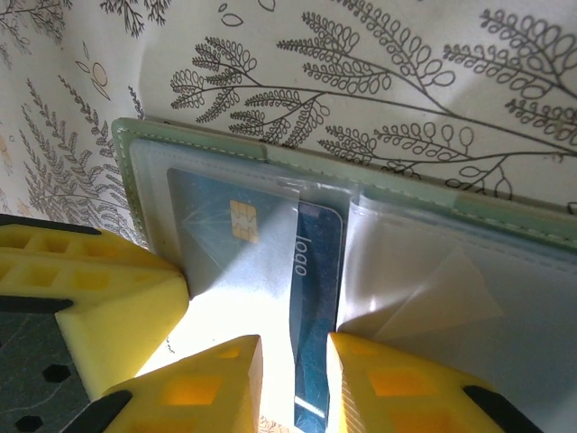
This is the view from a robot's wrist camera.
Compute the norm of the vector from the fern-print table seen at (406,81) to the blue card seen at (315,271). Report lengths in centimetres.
Around 4.7 centimetres.
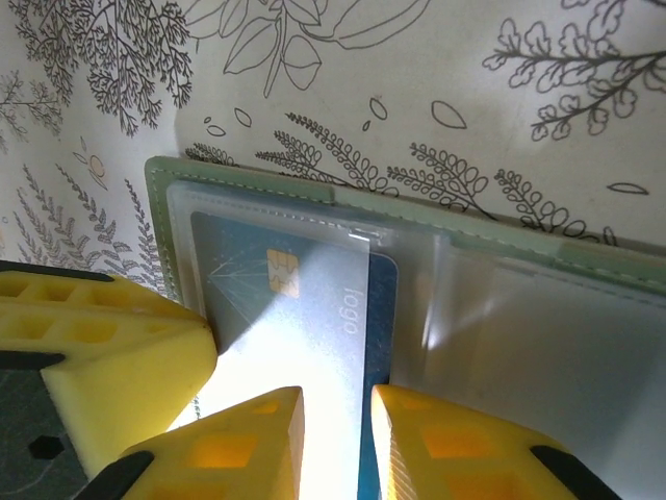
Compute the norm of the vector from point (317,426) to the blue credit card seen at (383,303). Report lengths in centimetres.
Around 4.7 centimetres.
